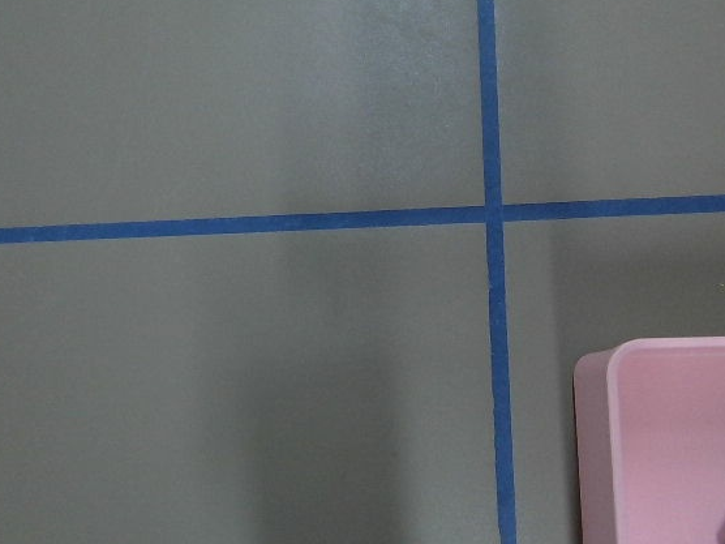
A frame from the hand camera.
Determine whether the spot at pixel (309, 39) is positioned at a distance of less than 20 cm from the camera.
No
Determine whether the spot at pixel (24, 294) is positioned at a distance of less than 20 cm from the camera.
No
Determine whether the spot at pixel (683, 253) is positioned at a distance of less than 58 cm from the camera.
Yes
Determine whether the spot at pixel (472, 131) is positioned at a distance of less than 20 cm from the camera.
No
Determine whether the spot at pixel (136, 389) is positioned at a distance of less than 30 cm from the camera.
No
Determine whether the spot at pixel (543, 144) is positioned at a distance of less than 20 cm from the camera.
No
